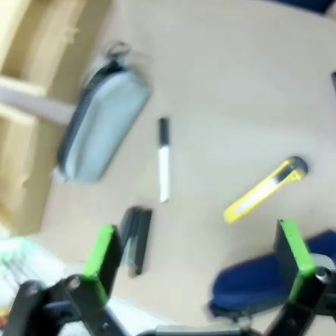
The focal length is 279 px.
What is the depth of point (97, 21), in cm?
47.5
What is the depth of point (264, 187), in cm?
40.2
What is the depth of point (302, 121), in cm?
39.2
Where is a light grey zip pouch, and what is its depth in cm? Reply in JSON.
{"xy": [102, 130], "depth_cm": 43.2}
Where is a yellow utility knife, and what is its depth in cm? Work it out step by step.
Location: (265, 189)
Opposite edges: (223, 214), (304, 162)
Size in the image = sqrt((304 - 223)^2 + (214 - 162)^2) = 96 px
True size ≈ 14.7 cm
Depth = focal length * true size / size in the image = 279 * 14.7 / 96 = 42.7 cm
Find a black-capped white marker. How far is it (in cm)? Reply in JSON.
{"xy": [162, 159], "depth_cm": 45.0}
